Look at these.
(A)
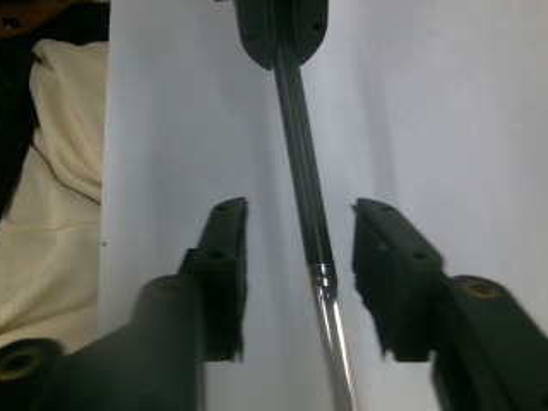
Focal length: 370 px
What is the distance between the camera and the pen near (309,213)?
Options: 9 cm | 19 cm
9 cm

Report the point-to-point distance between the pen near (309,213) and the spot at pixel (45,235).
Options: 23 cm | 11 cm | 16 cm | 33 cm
23 cm

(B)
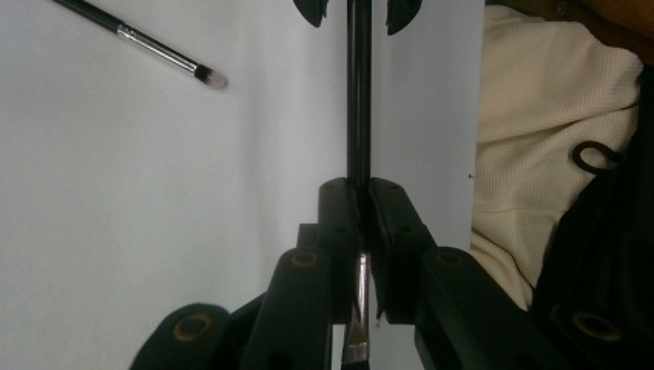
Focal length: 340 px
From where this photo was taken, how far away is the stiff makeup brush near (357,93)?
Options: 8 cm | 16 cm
8 cm

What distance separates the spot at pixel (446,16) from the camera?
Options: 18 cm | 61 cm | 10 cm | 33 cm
18 cm

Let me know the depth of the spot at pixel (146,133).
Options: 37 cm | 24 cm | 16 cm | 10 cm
16 cm

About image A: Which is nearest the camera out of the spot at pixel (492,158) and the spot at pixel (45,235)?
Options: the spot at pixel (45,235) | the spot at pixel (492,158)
the spot at pixel (492,158)

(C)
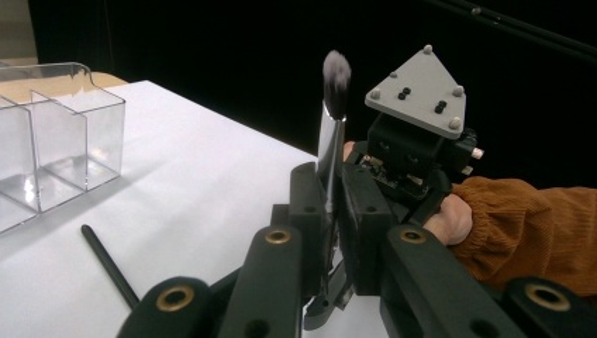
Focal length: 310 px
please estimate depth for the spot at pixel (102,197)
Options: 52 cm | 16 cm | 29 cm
29 cm

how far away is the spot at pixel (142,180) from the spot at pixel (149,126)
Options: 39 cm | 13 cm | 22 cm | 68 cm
13 cm

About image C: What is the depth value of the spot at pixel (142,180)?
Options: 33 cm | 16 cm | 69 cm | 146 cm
33 cm

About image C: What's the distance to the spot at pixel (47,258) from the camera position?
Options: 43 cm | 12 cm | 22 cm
22 cm

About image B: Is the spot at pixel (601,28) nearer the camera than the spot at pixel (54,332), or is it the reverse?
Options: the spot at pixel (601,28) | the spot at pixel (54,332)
the spot at pixel (54,332)

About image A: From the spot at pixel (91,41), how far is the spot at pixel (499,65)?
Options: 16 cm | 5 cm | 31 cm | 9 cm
31 cm

